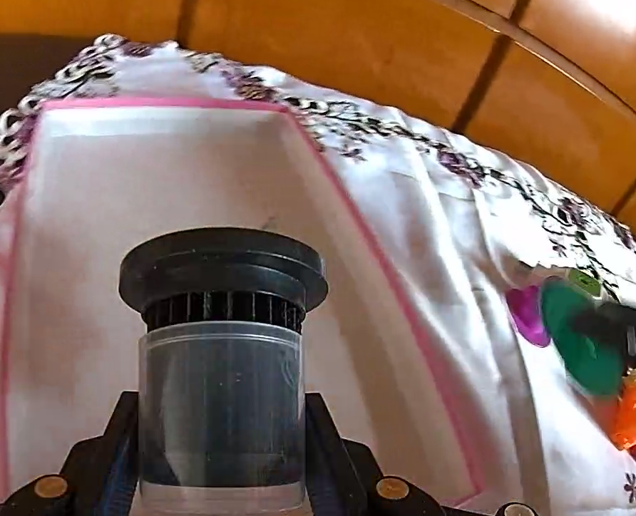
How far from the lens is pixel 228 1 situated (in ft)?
1.453

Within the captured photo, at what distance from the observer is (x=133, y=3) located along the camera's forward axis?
427 millimetres

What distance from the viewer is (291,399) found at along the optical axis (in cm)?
9.9

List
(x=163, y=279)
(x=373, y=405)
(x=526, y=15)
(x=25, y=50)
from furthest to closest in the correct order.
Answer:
(x=526, y=15) → (x=25, y=50) → (x=373, y=405) → (x=163, y=279)

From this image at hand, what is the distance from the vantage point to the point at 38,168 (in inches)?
9.09

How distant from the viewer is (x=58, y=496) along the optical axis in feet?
0.192

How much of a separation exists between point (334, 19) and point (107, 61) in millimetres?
265

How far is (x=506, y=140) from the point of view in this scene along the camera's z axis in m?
0.595

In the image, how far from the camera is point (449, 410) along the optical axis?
19.3cm

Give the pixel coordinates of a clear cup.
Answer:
(222, 354)

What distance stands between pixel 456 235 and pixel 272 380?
0.294 metres

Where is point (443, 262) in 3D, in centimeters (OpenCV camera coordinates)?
(9.5, 0.2, 32.3)

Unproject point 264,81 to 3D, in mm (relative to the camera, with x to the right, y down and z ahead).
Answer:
(-49, -187, 437)

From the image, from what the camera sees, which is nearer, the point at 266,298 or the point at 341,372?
the point at 266,298

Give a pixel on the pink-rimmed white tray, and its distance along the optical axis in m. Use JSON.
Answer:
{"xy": [93, 190], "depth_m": 0.242}

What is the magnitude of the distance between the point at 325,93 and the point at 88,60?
10.04 inches

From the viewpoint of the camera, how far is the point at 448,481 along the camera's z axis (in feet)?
0.601

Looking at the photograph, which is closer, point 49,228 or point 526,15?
point 49,228

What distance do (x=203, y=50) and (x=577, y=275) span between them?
471 mm
